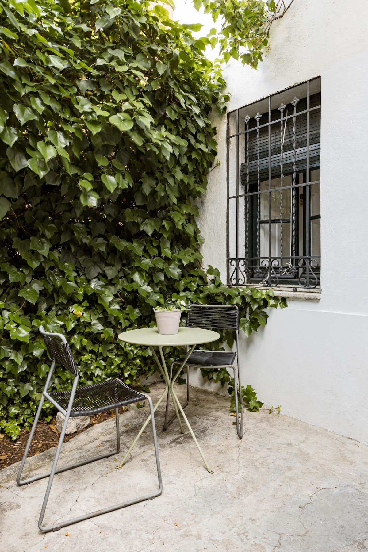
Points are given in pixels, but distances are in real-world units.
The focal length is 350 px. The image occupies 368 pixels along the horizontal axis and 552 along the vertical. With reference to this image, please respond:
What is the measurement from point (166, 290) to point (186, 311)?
29cm

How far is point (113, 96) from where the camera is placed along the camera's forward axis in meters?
2.44

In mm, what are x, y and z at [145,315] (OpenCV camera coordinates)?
(-356, 362, 3234)

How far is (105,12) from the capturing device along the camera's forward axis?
242 centimetres

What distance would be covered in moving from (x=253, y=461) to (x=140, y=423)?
959 mm

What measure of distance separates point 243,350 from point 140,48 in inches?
104

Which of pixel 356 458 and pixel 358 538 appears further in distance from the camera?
pixel 356 458

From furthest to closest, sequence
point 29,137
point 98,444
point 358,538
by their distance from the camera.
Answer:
point 98,444 > point 29,137 > point 358,538

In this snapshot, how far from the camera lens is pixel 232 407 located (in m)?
2.96

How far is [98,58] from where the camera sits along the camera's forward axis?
2.46 metres

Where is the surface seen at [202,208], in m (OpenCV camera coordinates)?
(0.20, -0.71, 3.74)

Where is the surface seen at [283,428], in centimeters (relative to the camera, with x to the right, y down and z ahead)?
(75, 114, 264)

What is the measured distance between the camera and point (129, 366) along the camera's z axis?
310 centimetres

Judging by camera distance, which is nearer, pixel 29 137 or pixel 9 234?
pixel 29 137

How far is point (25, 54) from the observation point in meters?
2.03

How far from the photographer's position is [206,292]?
3402 mm

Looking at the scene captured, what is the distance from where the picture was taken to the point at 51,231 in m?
2.60

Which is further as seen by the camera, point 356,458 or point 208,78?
point 208,78

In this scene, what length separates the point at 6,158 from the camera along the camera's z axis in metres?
2.27

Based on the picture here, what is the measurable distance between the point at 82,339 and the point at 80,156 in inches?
54.3

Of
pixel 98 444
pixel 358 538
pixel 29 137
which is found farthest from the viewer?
pixel 98 444

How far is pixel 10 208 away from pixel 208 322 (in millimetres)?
1761

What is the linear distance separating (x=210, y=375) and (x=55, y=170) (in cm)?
227
